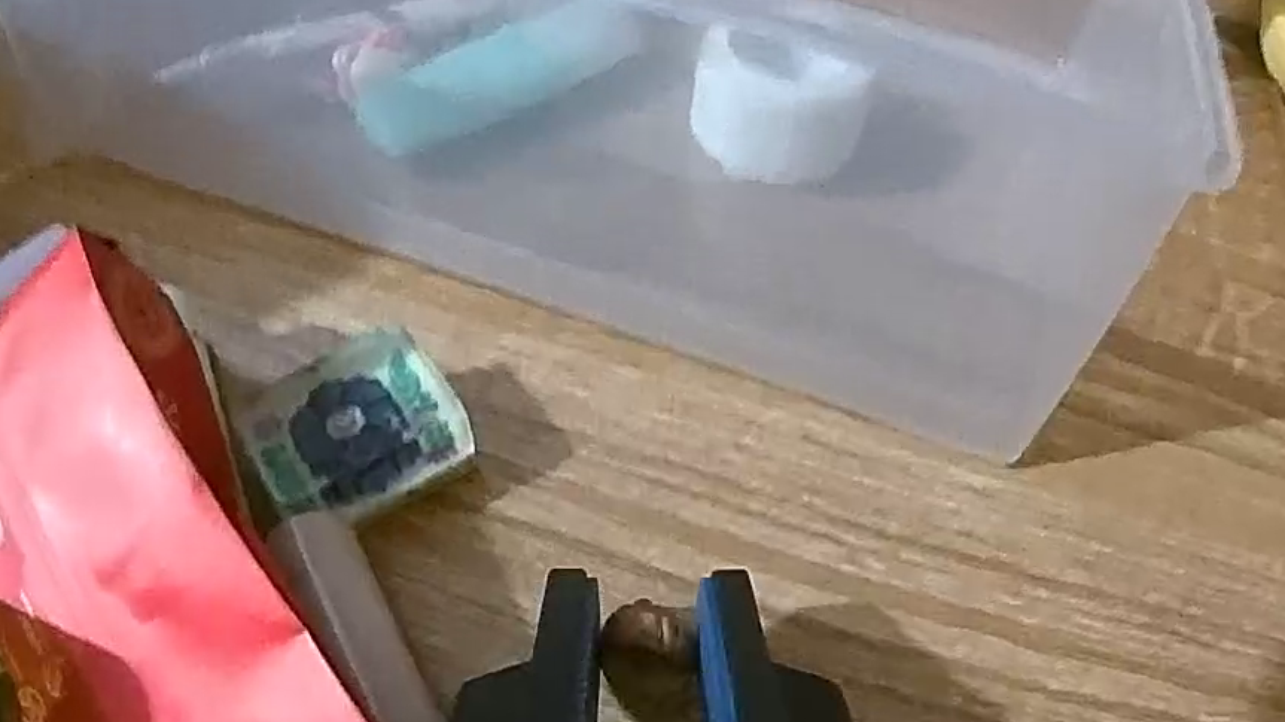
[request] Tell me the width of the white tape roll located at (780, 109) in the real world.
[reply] 2.3 centimeters.
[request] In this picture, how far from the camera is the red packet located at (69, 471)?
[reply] 11.4 centimeters.
